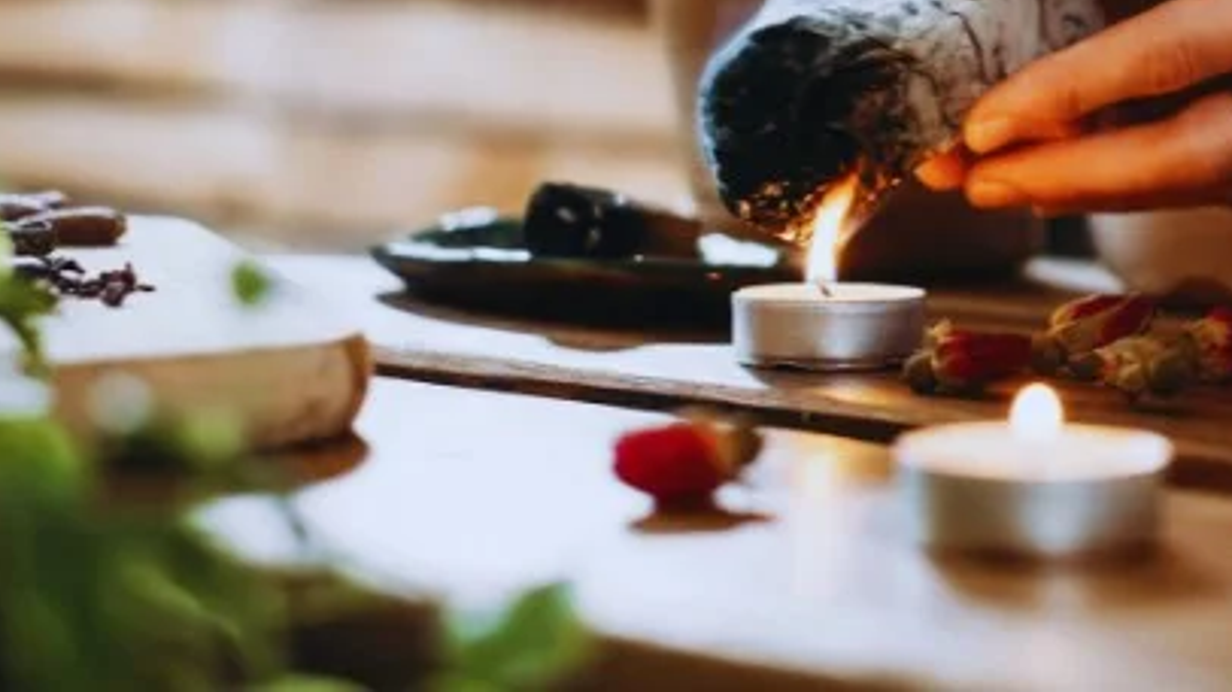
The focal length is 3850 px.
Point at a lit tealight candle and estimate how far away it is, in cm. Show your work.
Location: (1033, 484)
Edges: (899, 481), (1163, 487)
Span in pixels = √((1163 − 899)² + (487 − 481)²) = 264 px
Real span ≈ 4.2 cm
Distance from the camera = focal length × real span / span in pixels = 3850 × 4.2 / 264 = 61.2 cm
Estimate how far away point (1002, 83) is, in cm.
77.8
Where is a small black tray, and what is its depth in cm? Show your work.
Location: (572, 283)
Edges: (374, 259), (799, 277)
Span in pixels = √((799 − 374)² + (277 − 259)²) = 425 px
Real span ≈ 9.3 cm
Distance from the camera = focal length × real span / span in pixels = 3850 × 9.3 / 425 = 84.2 cm
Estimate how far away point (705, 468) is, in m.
0.638
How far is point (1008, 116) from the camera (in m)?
0.774
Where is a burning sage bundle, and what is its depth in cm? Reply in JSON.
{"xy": [872, 80], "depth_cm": 75.2}
